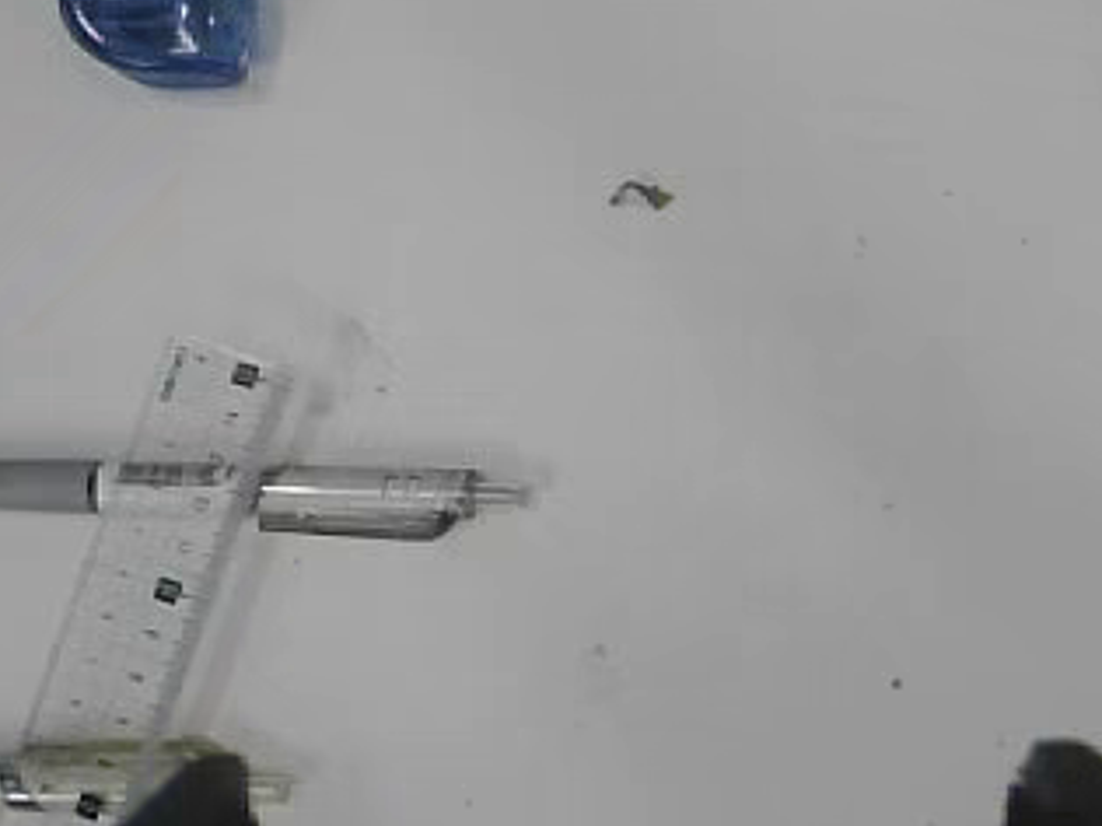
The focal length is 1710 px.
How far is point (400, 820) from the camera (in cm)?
38.3
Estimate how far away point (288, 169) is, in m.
0.389
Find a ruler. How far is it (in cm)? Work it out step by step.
Pixel: (152, 575)
Endpoints: (55, 645), (180, 689)
Span in pixels = sqrt((180 - 55)^2 + (689 - 645)^2) = 133 px
True span: about 2.9 cm
Depth = focal length * true span / span in pixels = 1710 * 2.9 / 133 = 37.3 cm
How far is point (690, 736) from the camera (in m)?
0.377
